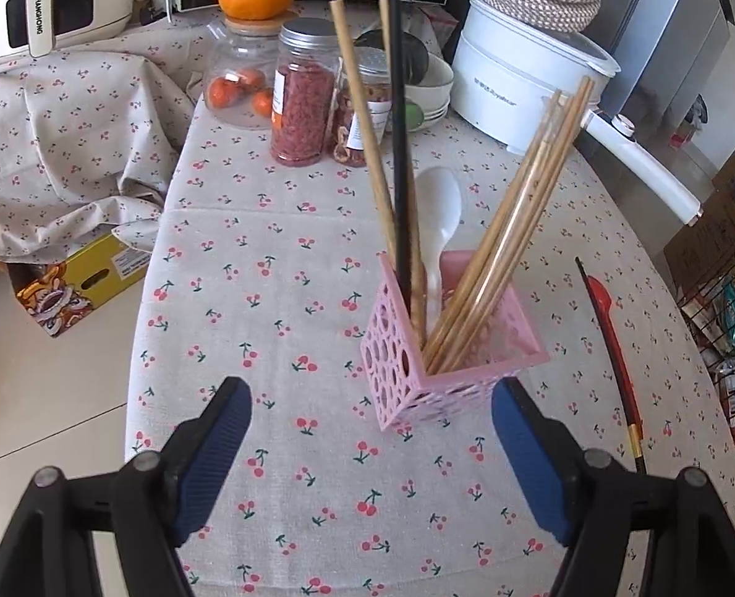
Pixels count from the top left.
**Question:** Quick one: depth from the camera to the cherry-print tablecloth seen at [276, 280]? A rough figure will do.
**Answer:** The depth is 30 cm.

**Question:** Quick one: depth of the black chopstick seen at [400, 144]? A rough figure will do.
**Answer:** The depth is 14 cm.

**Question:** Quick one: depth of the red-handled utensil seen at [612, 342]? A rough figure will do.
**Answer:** The depth is 32 cm.

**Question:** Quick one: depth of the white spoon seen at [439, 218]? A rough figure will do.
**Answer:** The depth is 19 cm.

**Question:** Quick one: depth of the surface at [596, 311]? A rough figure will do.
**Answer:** The depth is 35 cm.

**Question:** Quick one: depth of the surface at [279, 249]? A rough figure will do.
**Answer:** The depth is 31 cm.

